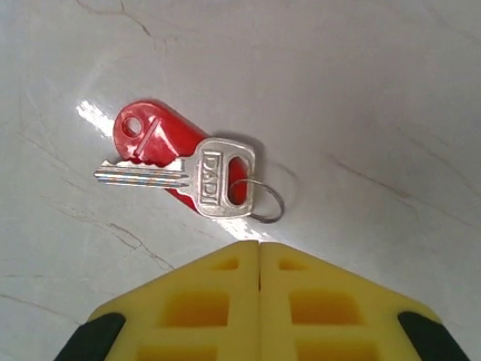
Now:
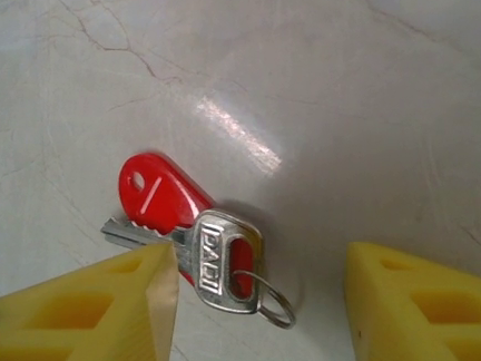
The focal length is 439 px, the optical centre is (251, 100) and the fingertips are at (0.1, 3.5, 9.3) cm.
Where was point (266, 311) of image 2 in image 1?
[254, 216]
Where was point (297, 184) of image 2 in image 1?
[279, 112]
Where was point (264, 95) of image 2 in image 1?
[251, 46]
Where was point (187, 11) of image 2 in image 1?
out of view
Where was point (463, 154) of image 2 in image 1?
[396, 78]
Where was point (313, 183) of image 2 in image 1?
[291, 109]
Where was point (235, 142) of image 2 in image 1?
[226, 84]
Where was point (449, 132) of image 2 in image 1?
[386, 64]
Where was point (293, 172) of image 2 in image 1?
[275, 103]
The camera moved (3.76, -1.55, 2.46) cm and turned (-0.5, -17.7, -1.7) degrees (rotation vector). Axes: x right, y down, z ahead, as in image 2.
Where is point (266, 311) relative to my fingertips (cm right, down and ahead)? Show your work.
Match in image 1: (254, 216)
Lens distortion: small
Without the rotation = (254, 216) rotated by (0.5, 17.7, 1.7) degrees = (391, 220)
Disparity in x = 391 − 266 = 125 px
Pixels from centre = 391 − 251 = 140 px
Depth = (focal length × move right − pixels from centre × move ahead) / disparity = (439 × 3.76 − 140 × 2.46) / 125 = (1650.64 − 344.4) / 125 = 1306.24 / 125 = 10.4 cm
Right of the camera = (x − centre x) × depth / focal length = (266 − 251) × 10.4 / 439 = 0.4 cm
Down from the camera = (y − centre y) × depth / focal length = (311 − 100) × 10.4 / 439 = 5.0 cm
From the fingertips = (right, down, depth) − fingertips = (0.4, 5.0, 10.4) − (0.1, 3.5, 9.3) = (0.3, 1.5, 1.1) cm
Between the fingers? no
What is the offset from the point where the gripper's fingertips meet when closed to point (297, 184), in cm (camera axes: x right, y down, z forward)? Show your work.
Match in image 1: (279, 112)
Lens distortion: small
Without the rotation = (279, 112) rotated by (0.5, 17.7, 1.7) degrees = (422, 112)
Disparity in x = 422 − 297 = 125 px
Pixels from centre = 422 − 251 = 171 px
Depth = (focal length × move right − pixels from centre × move ahead) / disparity = (439 × 3.76 − 171 × 2.46) / 125 = (1650.64 − 420.66) / 125 = 1229.98 / 125 = 9.8 cm
Right of the camera = (x − centre x) × depth / focal length = (297 − 251) × 9.8 / 439 = 1.0 cm
Down from the camera = (y − centre y) × depth / focal length = (184 − 100) × 9.8 / 439 = 1.9 cm
From the fingertips = (right, down, depth) − fingertips = (1.0, 1.9, 9.8) − (0.1, 3.5, 9.3) = (0.9, -1.6, 0.5) cm
Between the fingers? maybe
